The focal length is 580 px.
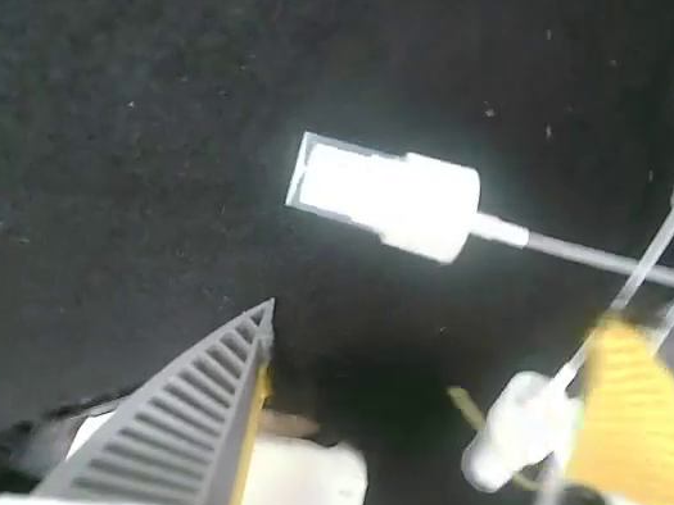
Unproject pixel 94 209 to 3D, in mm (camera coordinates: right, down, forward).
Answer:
(-64, -11, 154)

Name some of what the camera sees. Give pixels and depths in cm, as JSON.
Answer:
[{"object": "long thin dip tube", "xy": [577, 253], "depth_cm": 16.0}]

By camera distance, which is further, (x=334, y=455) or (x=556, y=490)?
(x=334, y=455)

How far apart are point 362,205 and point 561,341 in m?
0.079

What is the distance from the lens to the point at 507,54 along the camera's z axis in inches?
5.07

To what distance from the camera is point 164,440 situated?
0.091 meters

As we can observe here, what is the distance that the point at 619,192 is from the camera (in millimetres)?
149

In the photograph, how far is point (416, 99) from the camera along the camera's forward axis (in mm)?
135

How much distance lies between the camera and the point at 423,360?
0.606 feet

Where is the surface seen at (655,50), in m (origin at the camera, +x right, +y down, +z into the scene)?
(0.070, -0.045, 0.127)

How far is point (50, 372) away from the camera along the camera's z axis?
190 mm

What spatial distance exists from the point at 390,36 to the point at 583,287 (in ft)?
0.300

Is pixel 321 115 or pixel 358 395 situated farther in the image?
pixel 358 395

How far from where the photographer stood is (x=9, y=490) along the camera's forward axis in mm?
214

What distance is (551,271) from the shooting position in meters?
0.164

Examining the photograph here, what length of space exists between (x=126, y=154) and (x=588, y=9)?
0.111 metres

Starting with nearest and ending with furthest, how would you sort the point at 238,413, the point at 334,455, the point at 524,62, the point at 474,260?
the point at 238,413 < the point at 524,62 < the point at 474,260 < the point at 334,455
